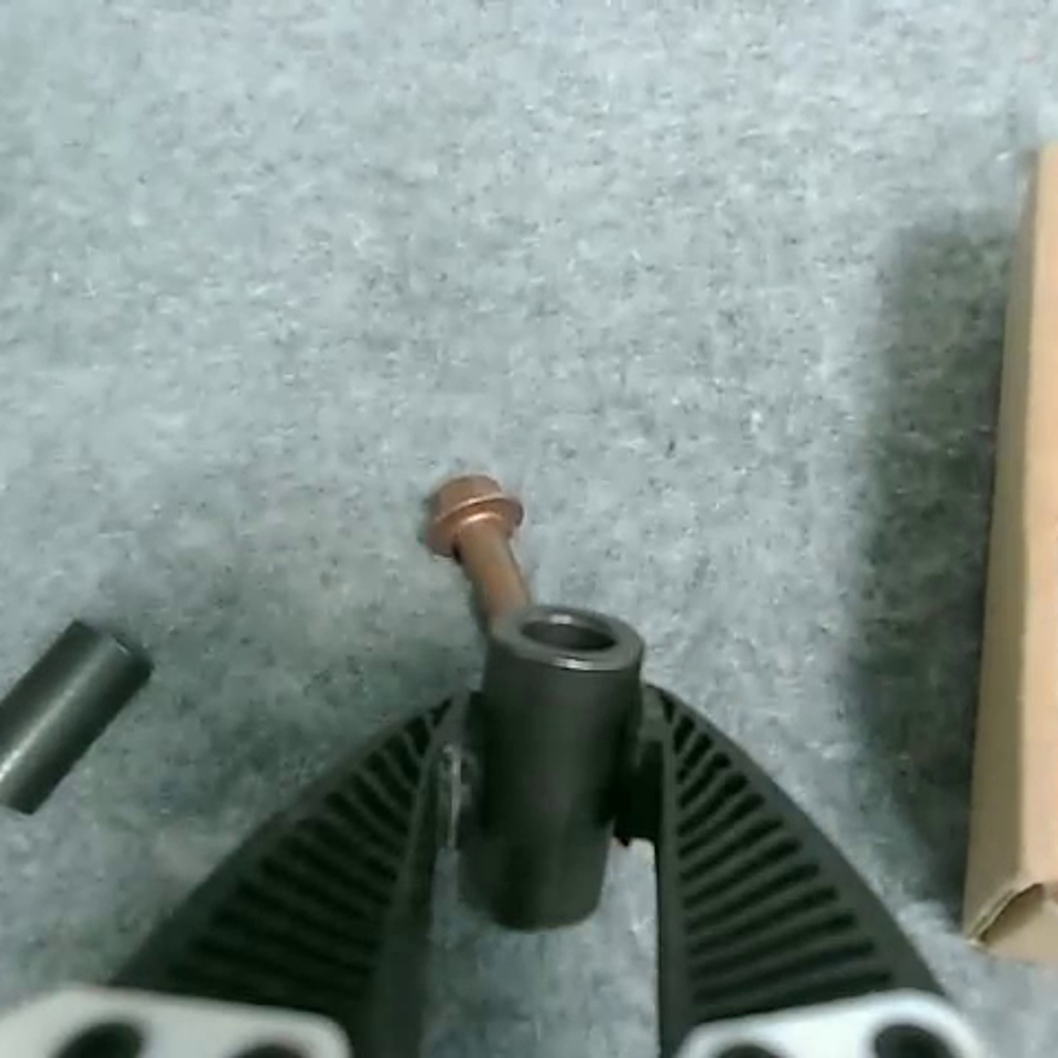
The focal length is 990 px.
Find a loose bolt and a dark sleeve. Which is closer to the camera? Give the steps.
Loose bolt: at (481, 545), depth ≈ 19.6 cm
Dark sleeve: at (558, 752), depth ≈ 12.1 cm
Compare the depths: 12.1 < 19.6
Answer: dark sleeve
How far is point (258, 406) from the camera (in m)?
0.236
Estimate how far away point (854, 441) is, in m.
0.213
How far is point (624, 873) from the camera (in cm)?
16.9
